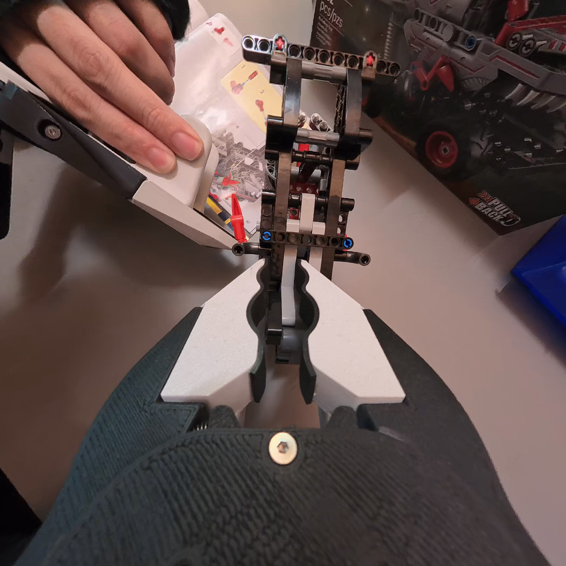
Tell me the distance between the camera and the surface at (347, 58).
=> 4.9 inches
Nearer to camera: the surface at (154, 8), or the surface at (234, 176)?
=> The surface at (154, 8)
Checking: how far is the surface at (234, 176) from the surface at (82, 385)?
=> 8.7 inches
